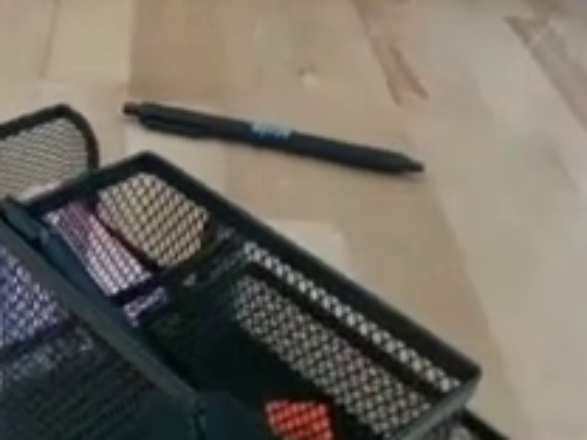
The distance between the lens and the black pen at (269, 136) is 18.0 in.
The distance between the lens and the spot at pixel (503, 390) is 13.6 in.
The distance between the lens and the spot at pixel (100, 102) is 18.6 in.
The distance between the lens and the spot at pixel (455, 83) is 21.6 in.
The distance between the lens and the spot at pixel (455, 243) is 16.4 in.
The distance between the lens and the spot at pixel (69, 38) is 20.9 in.
